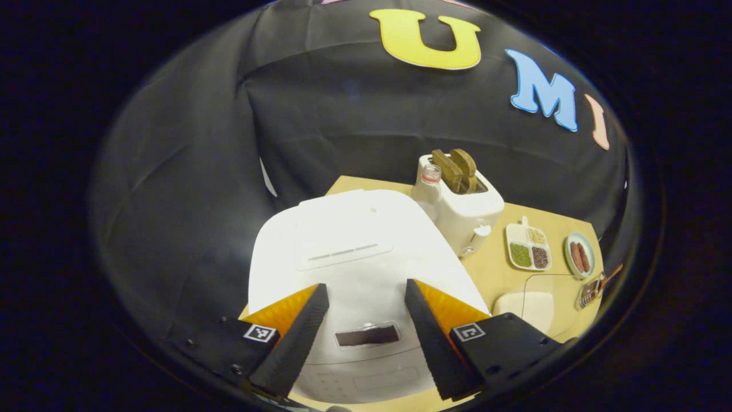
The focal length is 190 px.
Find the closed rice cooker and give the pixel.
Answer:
[355,257]

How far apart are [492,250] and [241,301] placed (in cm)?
113.4

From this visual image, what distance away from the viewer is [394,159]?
0.665m

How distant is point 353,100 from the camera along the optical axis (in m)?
0.518

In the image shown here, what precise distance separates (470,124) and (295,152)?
0.711 metres

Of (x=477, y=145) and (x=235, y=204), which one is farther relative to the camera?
(x=235, y=204)

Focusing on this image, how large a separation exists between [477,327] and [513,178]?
0.790 meters

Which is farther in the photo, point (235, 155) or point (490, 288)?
point (235, 155)

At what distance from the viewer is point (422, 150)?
61.1 cm

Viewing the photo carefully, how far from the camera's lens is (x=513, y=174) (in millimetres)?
563

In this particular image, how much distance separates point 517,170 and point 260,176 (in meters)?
1.118

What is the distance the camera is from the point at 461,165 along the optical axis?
0.368 m

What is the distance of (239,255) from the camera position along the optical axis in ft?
2.253

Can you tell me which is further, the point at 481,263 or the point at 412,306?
the point at 481,263

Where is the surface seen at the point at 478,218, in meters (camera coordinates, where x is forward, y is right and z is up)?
(0.319, 0.227, -0.022)

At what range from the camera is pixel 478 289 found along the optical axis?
335mm

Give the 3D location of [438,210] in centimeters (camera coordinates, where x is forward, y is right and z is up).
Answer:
(37.4, 15.7, -0.4)

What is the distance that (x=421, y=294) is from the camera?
0.127m
